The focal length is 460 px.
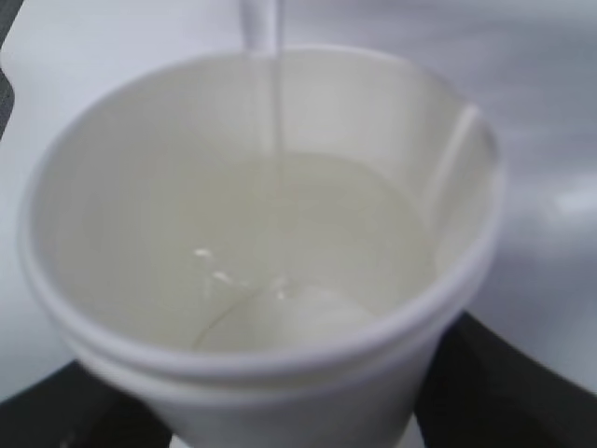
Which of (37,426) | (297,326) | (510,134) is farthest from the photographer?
(510,134)

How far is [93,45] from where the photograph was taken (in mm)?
284

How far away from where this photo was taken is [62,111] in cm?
24.9

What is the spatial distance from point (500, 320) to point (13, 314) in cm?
18.1

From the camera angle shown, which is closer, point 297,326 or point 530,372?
point 530,372

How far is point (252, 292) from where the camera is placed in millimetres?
154

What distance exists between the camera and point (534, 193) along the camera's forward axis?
18.7 cm

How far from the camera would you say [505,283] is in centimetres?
16.5

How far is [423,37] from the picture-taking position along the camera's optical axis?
26.2cm

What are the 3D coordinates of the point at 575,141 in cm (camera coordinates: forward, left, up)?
(20.1, -11.9, 2.9)

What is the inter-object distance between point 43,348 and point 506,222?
0.592 feet

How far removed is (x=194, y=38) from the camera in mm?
281

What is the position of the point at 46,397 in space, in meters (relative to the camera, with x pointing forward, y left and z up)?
(0.070, 0.039, -0.029)

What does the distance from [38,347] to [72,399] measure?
11.8 cm

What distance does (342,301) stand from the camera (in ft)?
0.492

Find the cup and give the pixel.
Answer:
(122,234)

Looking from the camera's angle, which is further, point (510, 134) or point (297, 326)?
point (510, 134)

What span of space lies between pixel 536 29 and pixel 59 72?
0.893ft
